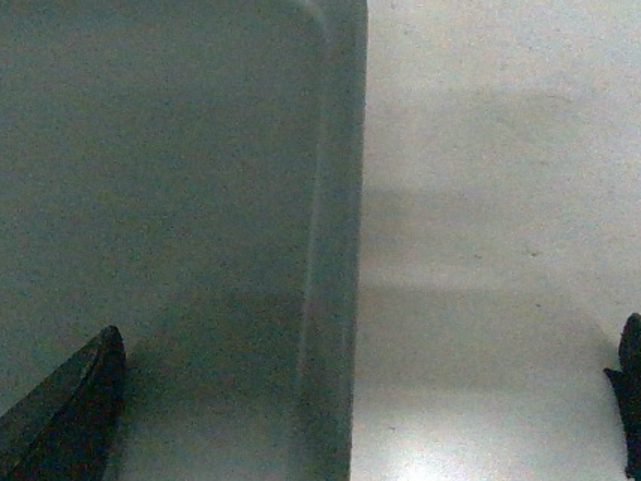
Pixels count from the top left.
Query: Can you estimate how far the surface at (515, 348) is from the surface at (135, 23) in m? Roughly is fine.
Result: 0.11
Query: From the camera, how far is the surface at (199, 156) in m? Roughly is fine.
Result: 0.12
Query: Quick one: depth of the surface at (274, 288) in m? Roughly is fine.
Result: 0.11
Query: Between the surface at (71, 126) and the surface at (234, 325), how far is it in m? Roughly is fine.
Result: 0.06
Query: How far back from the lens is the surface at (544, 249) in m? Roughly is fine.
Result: 0.11
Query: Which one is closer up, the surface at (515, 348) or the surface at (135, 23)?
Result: surface at (515, 348)
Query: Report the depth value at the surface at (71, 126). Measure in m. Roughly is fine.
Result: 0.13
